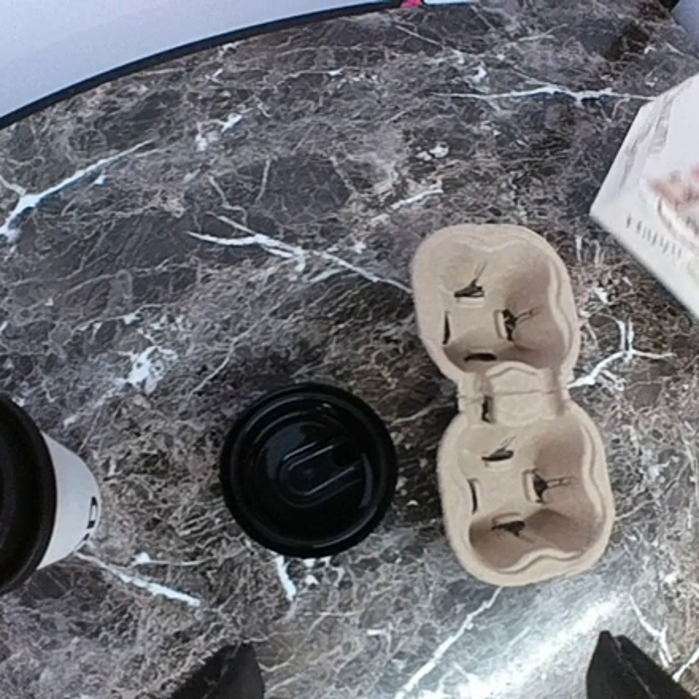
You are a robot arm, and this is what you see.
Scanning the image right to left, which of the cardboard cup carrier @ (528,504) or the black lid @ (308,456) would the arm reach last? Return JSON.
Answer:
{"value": "the black lid"}
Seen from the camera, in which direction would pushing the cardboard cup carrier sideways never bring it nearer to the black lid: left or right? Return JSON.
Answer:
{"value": "right"}
